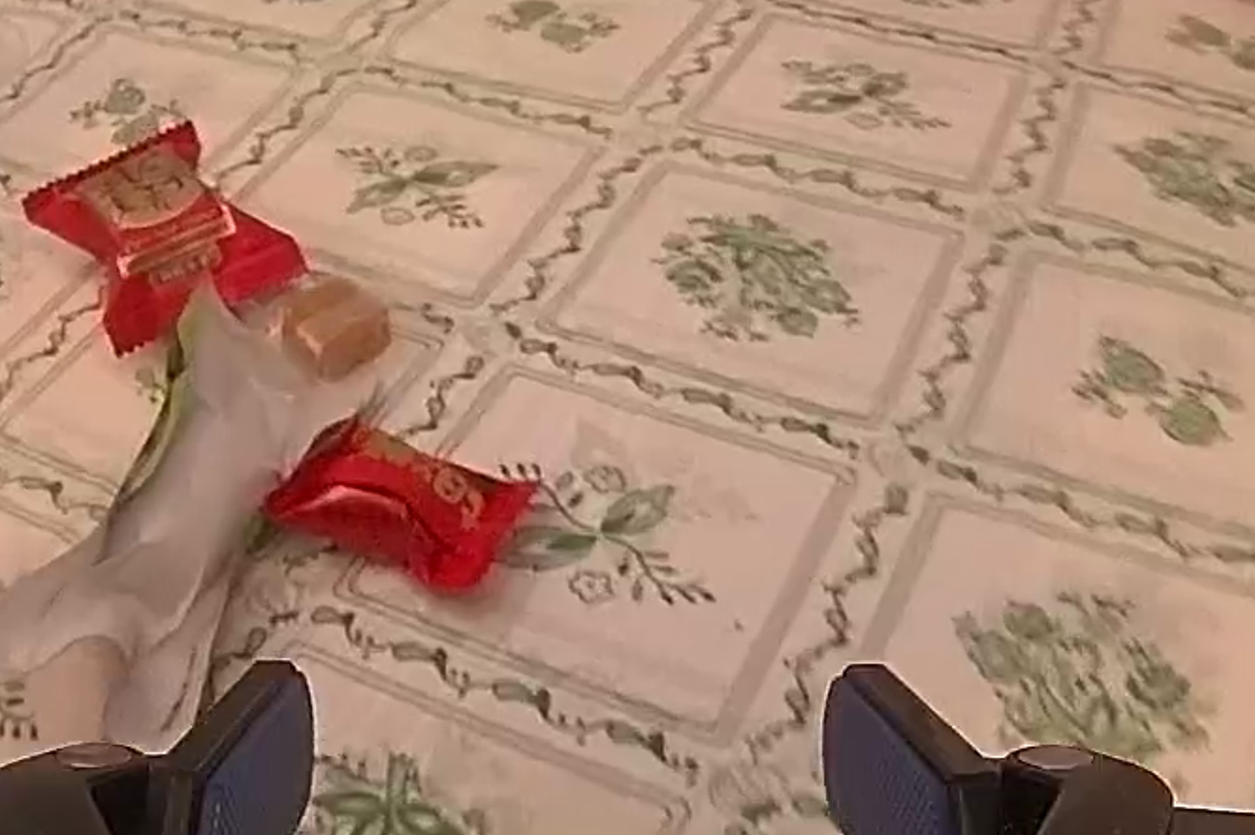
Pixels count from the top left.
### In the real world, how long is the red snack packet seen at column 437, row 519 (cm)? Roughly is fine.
4cm

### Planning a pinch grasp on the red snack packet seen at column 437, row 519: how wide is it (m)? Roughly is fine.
0.02m

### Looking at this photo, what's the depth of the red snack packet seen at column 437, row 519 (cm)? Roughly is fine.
27cm

